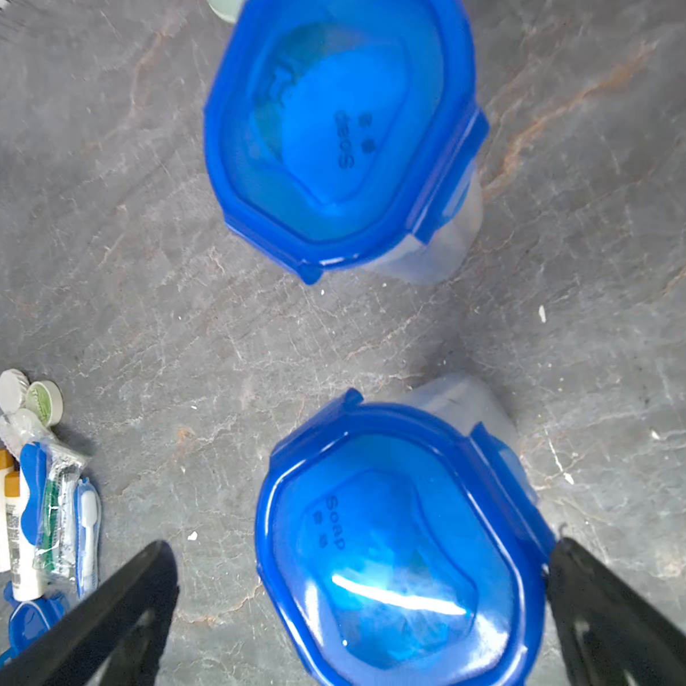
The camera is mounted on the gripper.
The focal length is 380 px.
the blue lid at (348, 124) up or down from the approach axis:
up
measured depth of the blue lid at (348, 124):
0.106 m
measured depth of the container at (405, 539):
0.103 m
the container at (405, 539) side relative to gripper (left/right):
right
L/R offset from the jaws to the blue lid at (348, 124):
left by 0.005 m
